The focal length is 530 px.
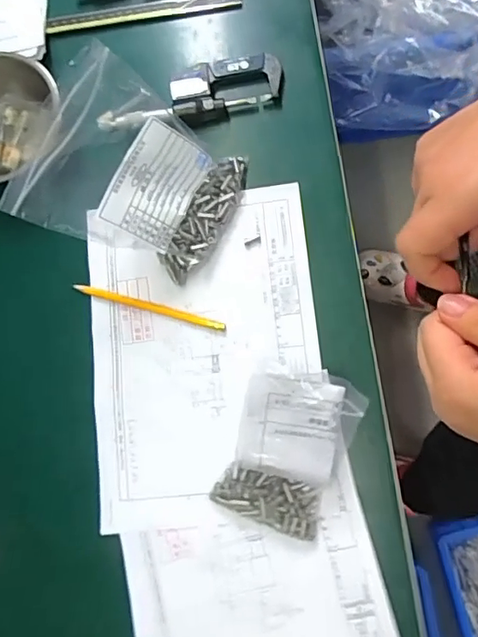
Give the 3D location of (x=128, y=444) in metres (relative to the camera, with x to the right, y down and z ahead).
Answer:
(-0.099, 0.110, 0.503)

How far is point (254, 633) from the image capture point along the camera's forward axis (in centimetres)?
48.5

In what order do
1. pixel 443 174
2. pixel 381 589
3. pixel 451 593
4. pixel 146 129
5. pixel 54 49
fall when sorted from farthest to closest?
pixel 451 593
pixel 54 49
pixel 381 589
pixel 146 129
pixel 443 174

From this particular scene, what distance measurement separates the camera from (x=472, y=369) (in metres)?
0.260

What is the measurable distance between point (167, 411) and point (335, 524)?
17.4 centimetres

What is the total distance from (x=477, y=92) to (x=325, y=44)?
0.806ft

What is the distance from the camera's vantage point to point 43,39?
506 millimetres

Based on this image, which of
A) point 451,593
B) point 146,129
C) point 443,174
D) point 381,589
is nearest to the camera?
point 443,174

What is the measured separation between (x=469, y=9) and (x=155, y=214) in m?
0.562

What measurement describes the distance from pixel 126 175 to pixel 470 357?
0.300 meters

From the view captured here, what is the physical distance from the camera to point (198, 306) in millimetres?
500

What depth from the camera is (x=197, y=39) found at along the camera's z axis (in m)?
0.512

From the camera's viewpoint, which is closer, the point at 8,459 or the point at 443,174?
the point at 443,174

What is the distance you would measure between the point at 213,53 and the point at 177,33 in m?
0.044

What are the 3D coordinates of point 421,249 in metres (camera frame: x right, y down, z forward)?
(0.093, -0.036, 0.268)

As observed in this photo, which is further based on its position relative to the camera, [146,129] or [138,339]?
[138,339]

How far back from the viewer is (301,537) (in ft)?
1.572

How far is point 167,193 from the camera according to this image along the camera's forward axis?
0.456 m

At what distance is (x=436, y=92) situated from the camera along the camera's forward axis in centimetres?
78.1

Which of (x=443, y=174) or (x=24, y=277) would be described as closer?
(x=443, y=174)

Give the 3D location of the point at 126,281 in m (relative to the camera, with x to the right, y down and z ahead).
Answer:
(-0.107, -0.038, 0.510)

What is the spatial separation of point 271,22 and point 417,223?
1.159 ft

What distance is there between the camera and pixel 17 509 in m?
0.551
